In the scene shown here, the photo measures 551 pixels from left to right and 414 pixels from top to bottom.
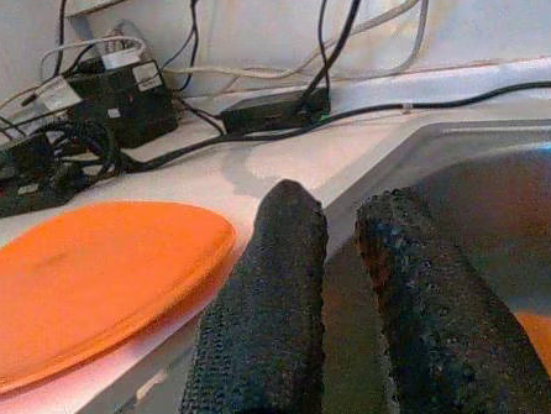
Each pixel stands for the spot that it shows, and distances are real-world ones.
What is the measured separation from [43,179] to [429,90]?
0.425 metres

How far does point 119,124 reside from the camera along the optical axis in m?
0.678

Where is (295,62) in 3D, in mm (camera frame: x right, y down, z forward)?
(25, -175, 589)

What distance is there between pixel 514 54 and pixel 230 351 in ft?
1.518

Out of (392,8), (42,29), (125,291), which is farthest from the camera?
(42,29)

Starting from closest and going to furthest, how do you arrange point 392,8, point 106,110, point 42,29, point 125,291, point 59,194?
point 125,291 → point 392,8 → point 59,194 → point 106,110 → point 42,29

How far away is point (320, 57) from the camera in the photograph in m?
0.552

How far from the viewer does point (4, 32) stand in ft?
2.523

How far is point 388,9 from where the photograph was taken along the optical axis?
0.479m

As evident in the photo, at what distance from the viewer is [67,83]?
69.1 cm

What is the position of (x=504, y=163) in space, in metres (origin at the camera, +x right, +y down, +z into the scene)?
(0.176, -0.033, 0.366)

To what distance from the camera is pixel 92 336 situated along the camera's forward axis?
0.271 metres

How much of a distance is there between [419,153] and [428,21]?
157 mm

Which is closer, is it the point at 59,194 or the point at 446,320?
the point at 446,320

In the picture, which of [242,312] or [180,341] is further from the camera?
[180,341]

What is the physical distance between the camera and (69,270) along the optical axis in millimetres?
366

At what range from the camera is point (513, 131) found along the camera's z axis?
382 millimetres

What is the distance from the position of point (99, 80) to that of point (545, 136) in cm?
55.6

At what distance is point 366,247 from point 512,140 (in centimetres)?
33.2

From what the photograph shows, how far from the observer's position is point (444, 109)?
47.7cm

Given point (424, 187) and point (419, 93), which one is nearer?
point (424, 187)

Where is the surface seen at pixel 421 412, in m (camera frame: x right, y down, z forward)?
(0.019, 0.026, 0.064)

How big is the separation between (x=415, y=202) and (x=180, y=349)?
19.0cm
